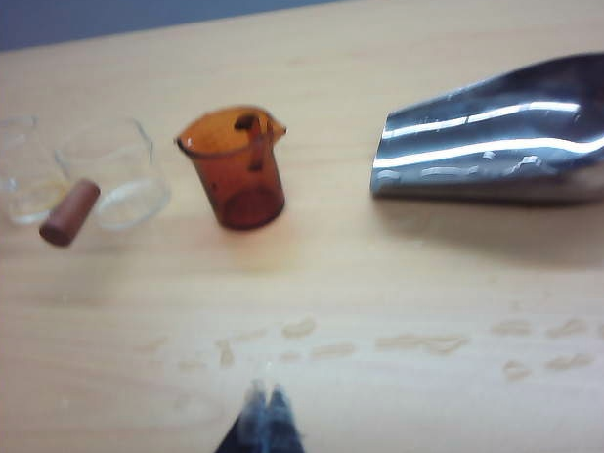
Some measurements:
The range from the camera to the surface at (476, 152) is 28.9 centimeters.
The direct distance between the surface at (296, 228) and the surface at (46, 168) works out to 26.4 centimeters.
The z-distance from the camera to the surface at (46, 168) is 41.0 centimeters.
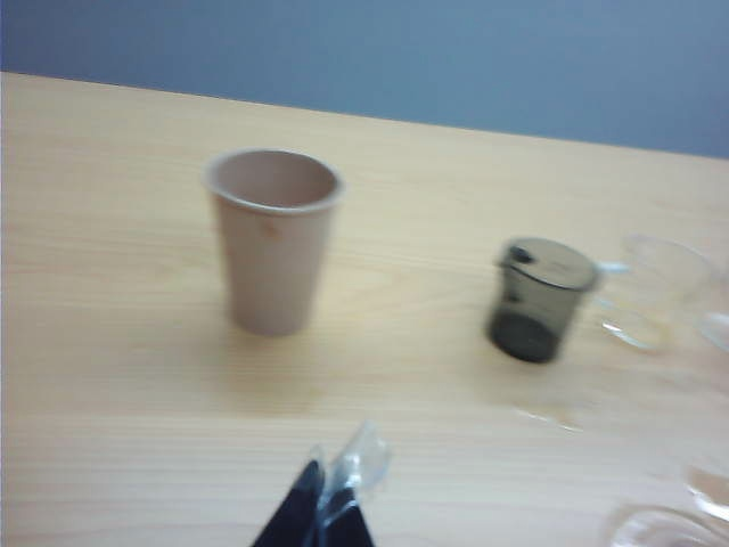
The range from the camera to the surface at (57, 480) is 21.9 centimeters.
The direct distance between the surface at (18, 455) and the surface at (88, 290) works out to 12.0 centimeters.
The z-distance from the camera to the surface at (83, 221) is 38.0 centimeters.
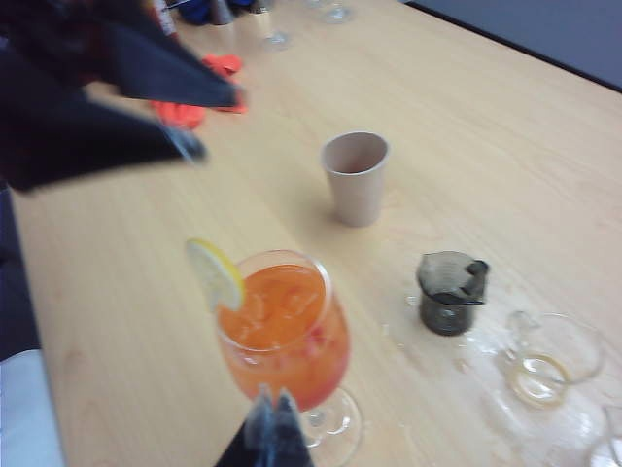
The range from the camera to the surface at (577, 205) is 50.4 centimeters.
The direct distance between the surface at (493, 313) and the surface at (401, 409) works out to 13.1 centimeters.
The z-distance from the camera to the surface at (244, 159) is 64.6 centimeters.
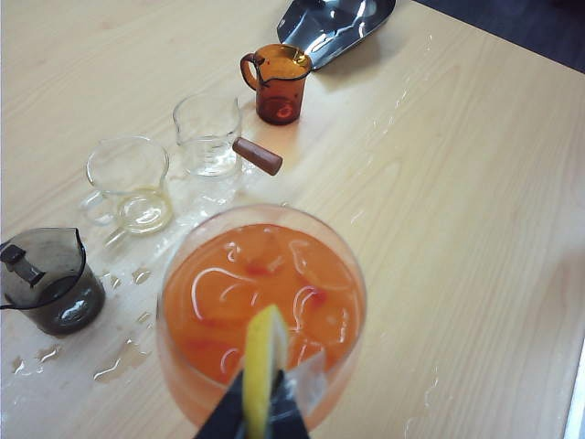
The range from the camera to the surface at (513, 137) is 48.3 centimeters.
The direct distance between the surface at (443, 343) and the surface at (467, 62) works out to 39.7 centimeters.
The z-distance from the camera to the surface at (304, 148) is 43.7 centimeters.
